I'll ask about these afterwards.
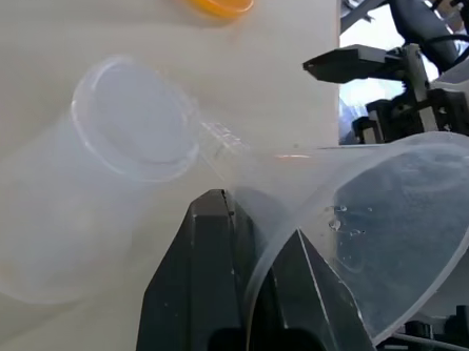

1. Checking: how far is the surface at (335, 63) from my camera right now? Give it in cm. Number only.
23.8
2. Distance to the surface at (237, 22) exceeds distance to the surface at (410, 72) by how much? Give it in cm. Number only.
13.5
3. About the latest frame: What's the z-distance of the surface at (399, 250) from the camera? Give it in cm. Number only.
12.4
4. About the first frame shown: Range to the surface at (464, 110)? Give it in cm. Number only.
25.7
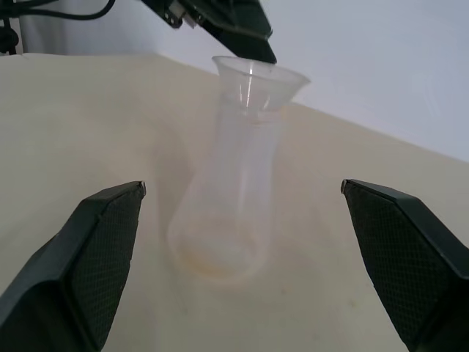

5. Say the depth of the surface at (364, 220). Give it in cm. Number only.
8.7
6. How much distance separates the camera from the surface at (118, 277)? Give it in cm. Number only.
7.6
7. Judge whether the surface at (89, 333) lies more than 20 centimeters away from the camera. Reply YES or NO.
NO
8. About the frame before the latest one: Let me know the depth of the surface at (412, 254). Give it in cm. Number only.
12.2
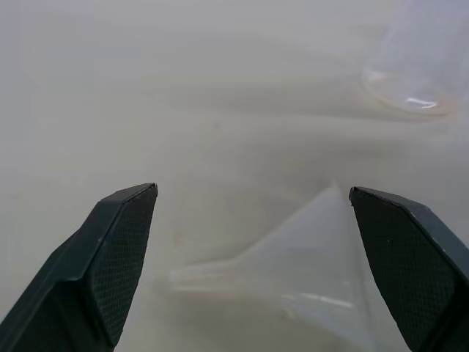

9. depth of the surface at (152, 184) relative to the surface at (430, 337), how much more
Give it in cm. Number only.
3.3
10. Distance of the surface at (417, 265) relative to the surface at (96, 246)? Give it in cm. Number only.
7.2
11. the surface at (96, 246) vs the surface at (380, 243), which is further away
surface at (380, 243)
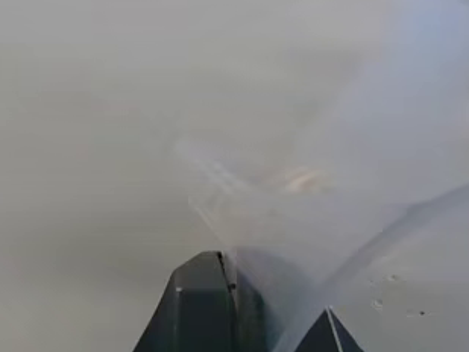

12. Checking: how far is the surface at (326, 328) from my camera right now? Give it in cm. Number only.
7.1
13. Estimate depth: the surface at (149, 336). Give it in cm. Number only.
6.9
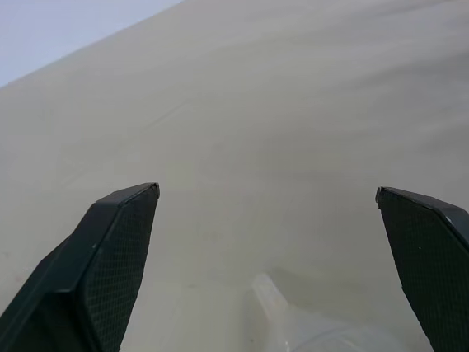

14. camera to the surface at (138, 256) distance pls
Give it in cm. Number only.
8.3
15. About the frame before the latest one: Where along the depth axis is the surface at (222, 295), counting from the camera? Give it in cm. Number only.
7.4
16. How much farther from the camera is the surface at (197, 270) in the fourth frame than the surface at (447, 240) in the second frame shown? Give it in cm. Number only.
2.0
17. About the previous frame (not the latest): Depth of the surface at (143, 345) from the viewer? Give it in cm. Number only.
6.8
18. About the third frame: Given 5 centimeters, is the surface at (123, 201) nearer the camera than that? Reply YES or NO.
NO
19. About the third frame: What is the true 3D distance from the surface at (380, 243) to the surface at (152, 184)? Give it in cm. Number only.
7.2
